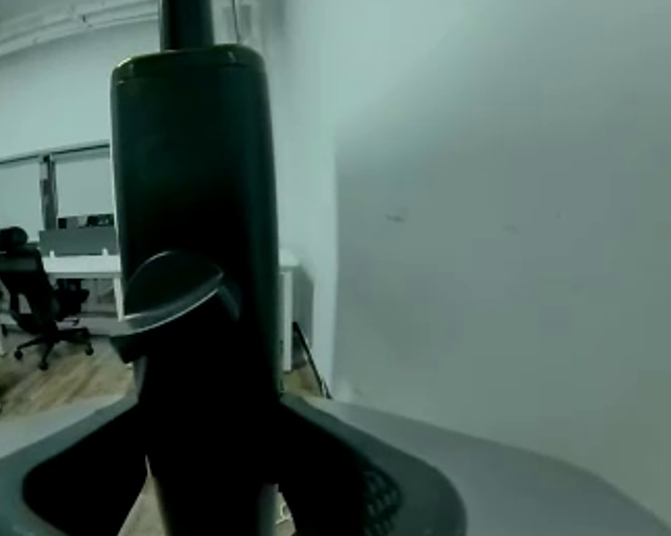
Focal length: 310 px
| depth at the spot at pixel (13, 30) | 1277 mm |
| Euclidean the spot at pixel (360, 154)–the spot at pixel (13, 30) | 3180 mm |
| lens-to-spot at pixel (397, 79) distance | 832 mm |
